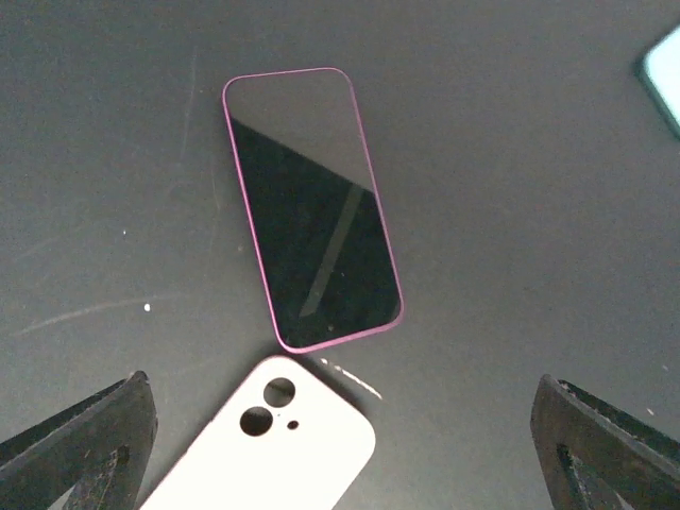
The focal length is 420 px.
### What is the length of the pink-rimmed phone at pixel <293, 122> at its widest or tallest, whichever is longer? (in centimeters)
15.3 centimeters

### depth of the light blue case
(in centimeters)
29.4 centimeters

### Does the pink-rimmed phone at pixel <293, 122> surpass 9 centimeters in width?
no

